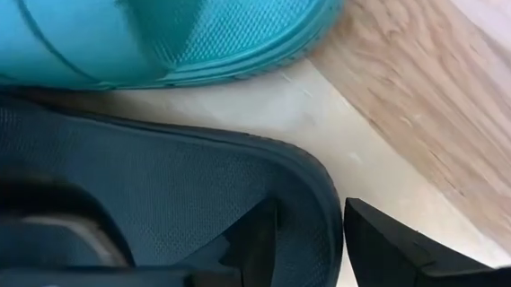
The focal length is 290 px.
Would it be wrong to say the black slide near (170, 221) is in the left half of the picture?
Answer: no
When packing items in order from the camera's right side to its left side, would the gripper be packed before the black slide near (170, 221)?
Answer: yes
Would taping a card over the right half of the image leave the ribbed teal slide near (82, 42) mostly uncovered?
Answer: yes
